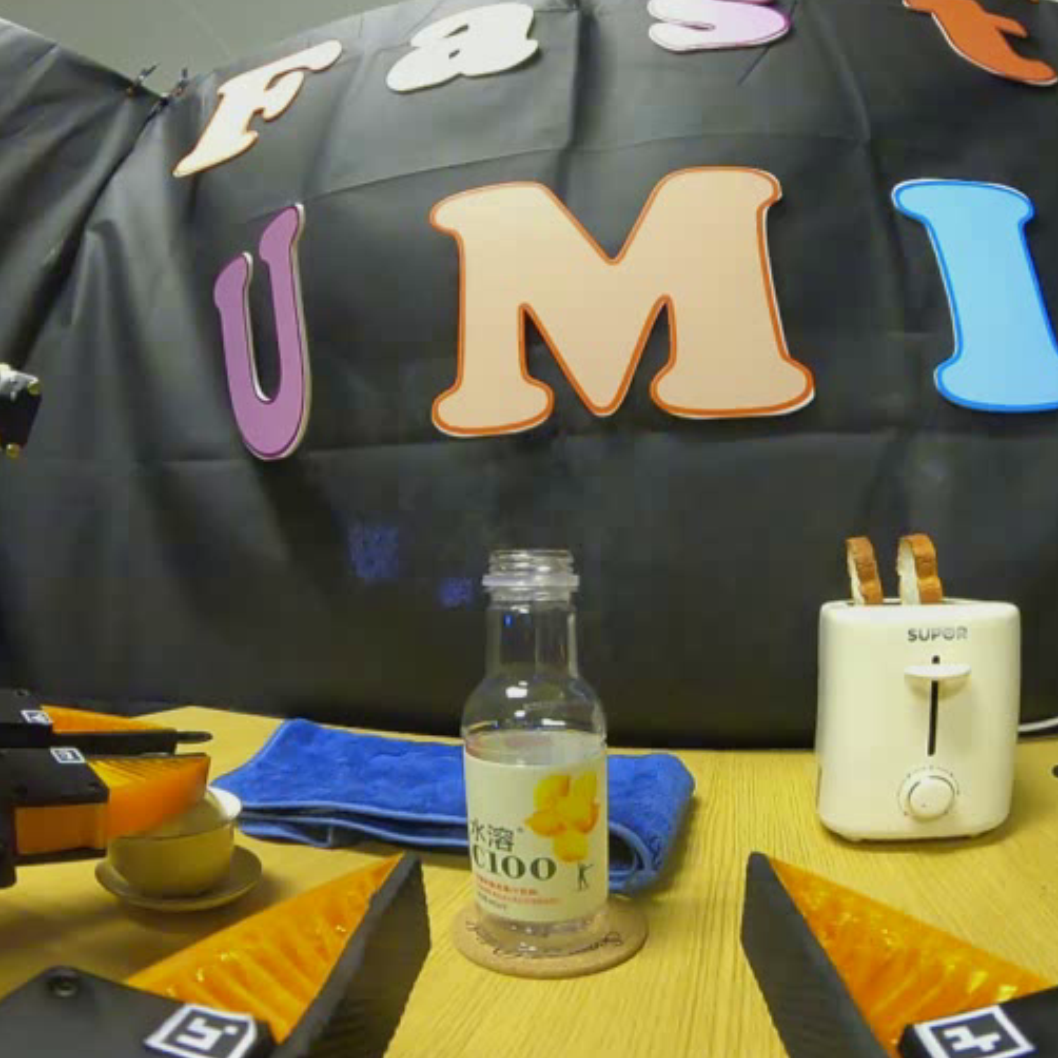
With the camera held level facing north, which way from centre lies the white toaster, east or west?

east

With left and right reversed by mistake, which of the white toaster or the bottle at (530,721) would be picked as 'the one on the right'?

the bottle

